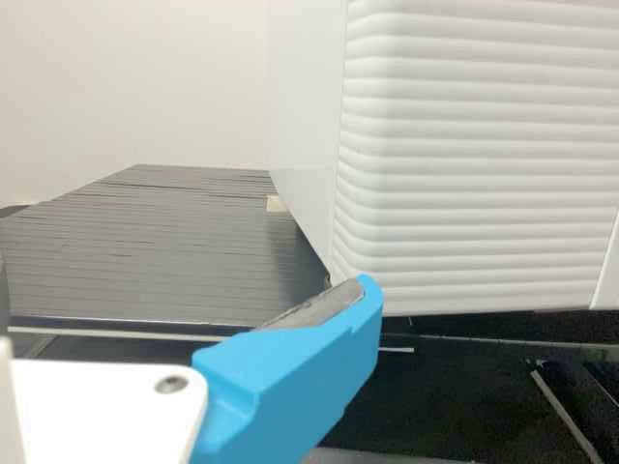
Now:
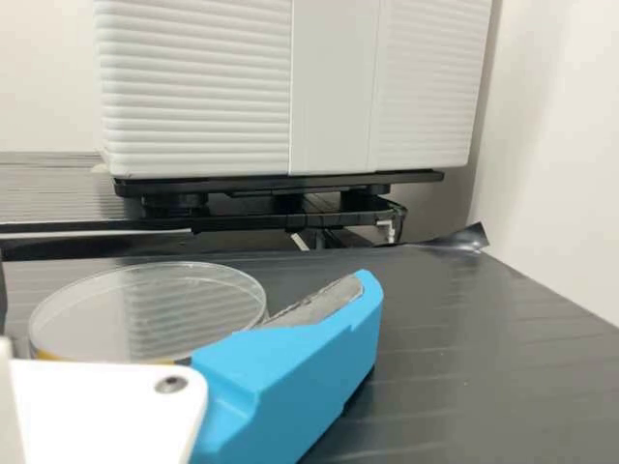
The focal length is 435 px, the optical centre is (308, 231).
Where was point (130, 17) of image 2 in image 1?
[402, 181]
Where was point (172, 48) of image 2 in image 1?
[450, 216]
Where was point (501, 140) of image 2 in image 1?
out of view
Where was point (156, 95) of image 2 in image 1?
[417, 273]
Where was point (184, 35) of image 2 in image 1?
[469, 198]
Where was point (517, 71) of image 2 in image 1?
out of view
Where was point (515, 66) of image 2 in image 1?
out of view
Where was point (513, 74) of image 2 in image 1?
out of view
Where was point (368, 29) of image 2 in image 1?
out of view
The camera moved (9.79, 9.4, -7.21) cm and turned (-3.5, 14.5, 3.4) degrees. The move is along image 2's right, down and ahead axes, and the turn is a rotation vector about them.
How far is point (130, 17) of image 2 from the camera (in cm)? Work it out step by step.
Match in image 1: (402, 181)
Lens distortion: small
Without the rotation = (402, 181) rotated by (3.5, -14.5, -3.4) degrees = (287, 153)
Disparity in x = 287 − 130 = 157 px
Pixels from centre = 287 − 308 = -21 px
Depth = (focal length × move right − pixels from centre × move ahead) ÷ disparity = (435 × 9.79 − (-21) × (-7.21)) ÷ 157 = (4258.65 − 151.41) ÷ 157 = 4107.24 ÷ 157 = 26.2 cm
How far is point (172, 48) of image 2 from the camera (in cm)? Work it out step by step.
Match in image 1: (450, 216)
Lens distortion: small
Without the rotation = (450, 216) rotated by (3.5, -14.5, -3.4) degrees = (334, 186)
Disparity in x = 334 − 172 = 162 px
Pixels from centre = 334 − 308 = 26 px
Depth = (focal length × move right − pixels from centre × move ahead) ÷ disparity = (435 × 9.79 − 26 × (-7.21)) ÷ 162 = (4258.65 − (-187.46)) ÷ 162 = 4446.11 ÷ 162 = 27.4 cm
